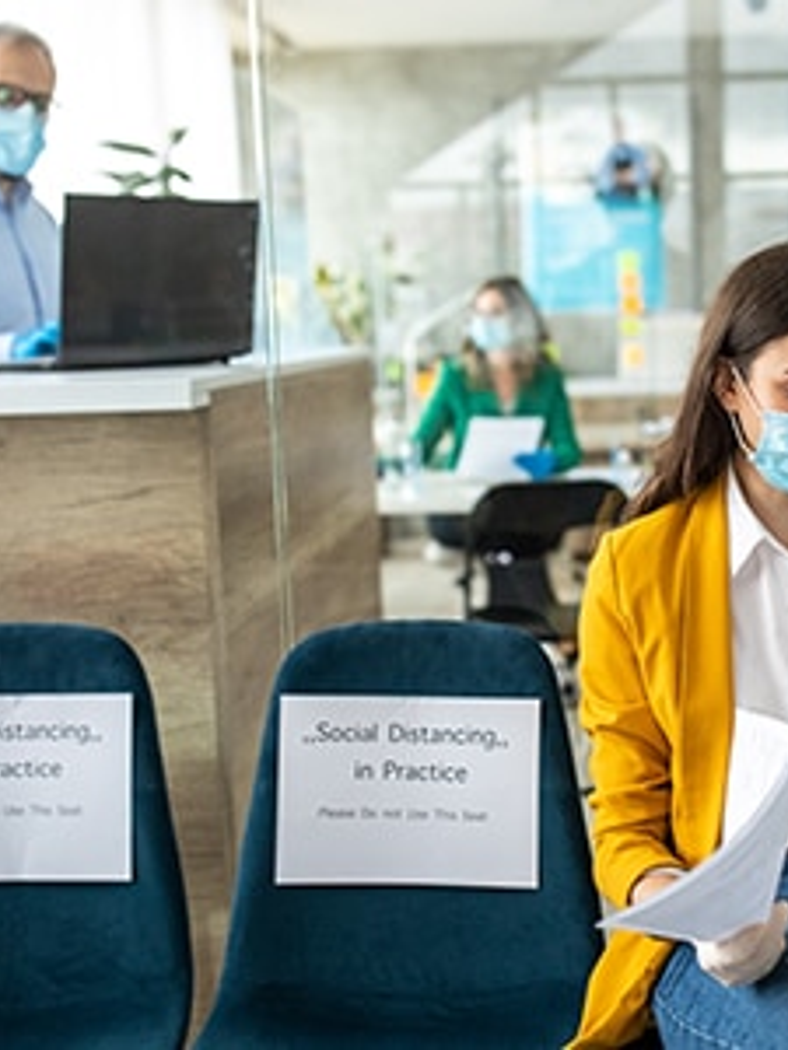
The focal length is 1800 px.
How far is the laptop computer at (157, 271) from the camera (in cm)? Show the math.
Edges: (60, 281), (256, 281)
Actual span ~ 32.4 cm
Span in pixels = 256 - 60 = 196 px
Distance = focal length * actual span / span in pixels = 1800 * 32.4 / 196 = 297.6 cm
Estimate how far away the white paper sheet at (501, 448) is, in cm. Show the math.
Edges: (461, 448), (538, 448)
Actual span ~ 20.7 cm
Span in pixels = 538 - 461 = 77 px
Distance = focal length * actual span / span in pixels = 1800 * 20.7 / 77 = 483.9 cm
